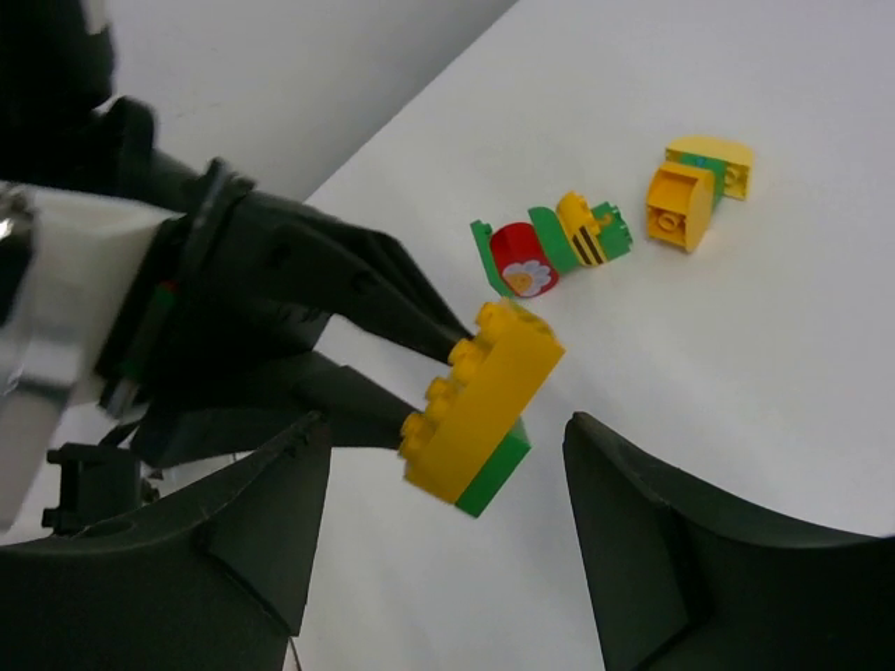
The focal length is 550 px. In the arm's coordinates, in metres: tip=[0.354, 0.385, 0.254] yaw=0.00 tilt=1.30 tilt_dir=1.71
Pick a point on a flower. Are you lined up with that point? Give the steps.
Flower: pixel (519, 262)
Going straight down, the gripper lands at: (496, 451)
Gap right in the image ≈ -0.046 m (measured parallel to the ground, though from here the point appears right of the landing spot)
Gap up in the image ≈ 0.181 m
Image right, in the arm's axes = (cos(yaw), sin(yaw)) = (cos(0.00), sin(0.00)) = (1.000, 0.000)
Image up, in the arm's axes = (-sin(yaw), cos(yaw)) = (0.000, 1.000)
Move = gap right × image right + gap up × image up = -0.046 × (1.000, 0.000) + 0.181 × (0.000, 1.000) = (-0.046, 0.181) m
Target = tip + move = (0.354, 0.385) + (-0.046, 0.181) = (0.308, 0.566) m
Distance to move = √((-0.046)² + 0.181²) = 0.187 m
Lined up (within 0.02 m)? 0.187 ≥ 0.02, so no
